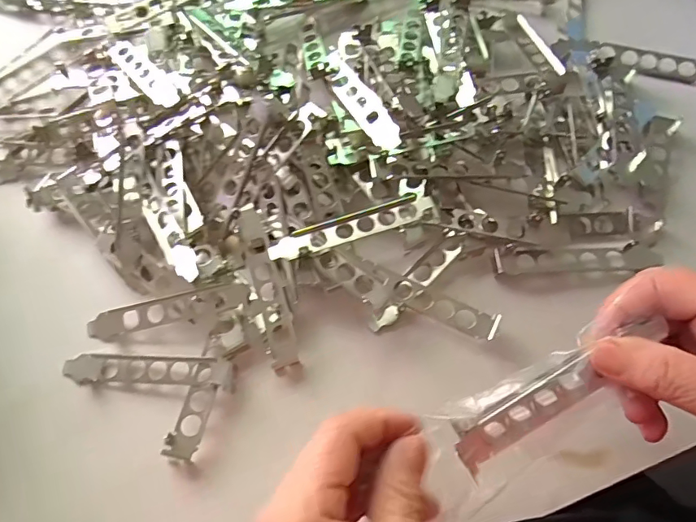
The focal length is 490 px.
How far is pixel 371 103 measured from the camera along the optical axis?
14.58 inches

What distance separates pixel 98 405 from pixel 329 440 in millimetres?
191

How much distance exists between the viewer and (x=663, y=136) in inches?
15.07

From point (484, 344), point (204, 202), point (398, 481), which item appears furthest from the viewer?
point (204, 202)

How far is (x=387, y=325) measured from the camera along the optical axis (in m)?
0.341

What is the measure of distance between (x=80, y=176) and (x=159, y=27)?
0.144m

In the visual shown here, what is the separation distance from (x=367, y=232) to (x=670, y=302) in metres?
0.180

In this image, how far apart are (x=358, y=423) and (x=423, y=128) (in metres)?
0.239

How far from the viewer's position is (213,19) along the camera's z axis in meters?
0.441

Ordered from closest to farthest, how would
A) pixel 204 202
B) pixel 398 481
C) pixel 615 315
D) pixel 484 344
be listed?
pixel 398 481, pixel 615 315, pixel 484 344, pixel 204 202

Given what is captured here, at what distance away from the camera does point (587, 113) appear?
0.389 metres

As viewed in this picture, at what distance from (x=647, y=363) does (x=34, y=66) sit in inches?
21.26

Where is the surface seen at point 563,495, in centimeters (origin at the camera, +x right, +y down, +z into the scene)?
(13.0, 14.2, 29.7)

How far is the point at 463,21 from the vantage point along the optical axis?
0.425 metres

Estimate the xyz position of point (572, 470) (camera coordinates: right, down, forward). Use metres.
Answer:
(0.137, 0.128, 0.301)

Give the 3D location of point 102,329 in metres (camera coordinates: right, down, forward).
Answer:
(-0.173, 0.048, 0.346)

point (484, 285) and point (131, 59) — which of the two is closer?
point (484, 285)

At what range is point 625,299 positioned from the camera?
9.82 inches

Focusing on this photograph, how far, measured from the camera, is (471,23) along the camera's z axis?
0.431 m

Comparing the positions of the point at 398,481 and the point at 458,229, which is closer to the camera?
the point at 398,481

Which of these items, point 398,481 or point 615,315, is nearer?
point 398,481

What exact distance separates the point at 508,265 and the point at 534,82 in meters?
0.163

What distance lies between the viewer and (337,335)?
0.341 metres
